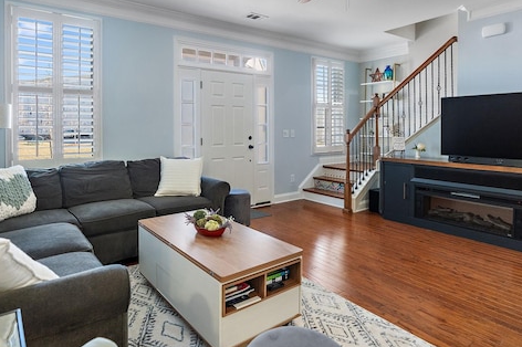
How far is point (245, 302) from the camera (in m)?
1.845
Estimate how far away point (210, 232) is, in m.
2.320
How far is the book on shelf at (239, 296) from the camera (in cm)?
185.3
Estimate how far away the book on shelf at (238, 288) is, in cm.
185.1
